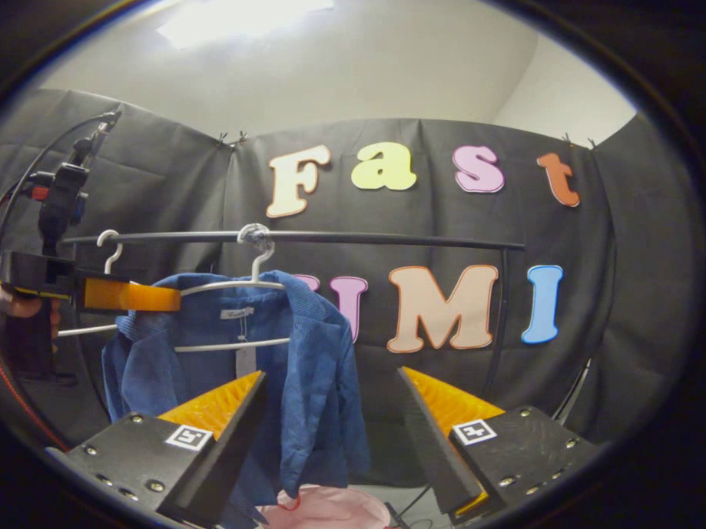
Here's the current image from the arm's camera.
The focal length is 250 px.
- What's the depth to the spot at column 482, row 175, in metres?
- 0.722 m.
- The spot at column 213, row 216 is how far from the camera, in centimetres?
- 88.2 cm.
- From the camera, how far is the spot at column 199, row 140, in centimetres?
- 81.0 cm.
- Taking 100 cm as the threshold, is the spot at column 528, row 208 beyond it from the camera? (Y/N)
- N.
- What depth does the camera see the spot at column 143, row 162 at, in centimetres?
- 56.5 cm.
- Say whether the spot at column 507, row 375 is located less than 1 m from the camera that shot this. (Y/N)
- Y.
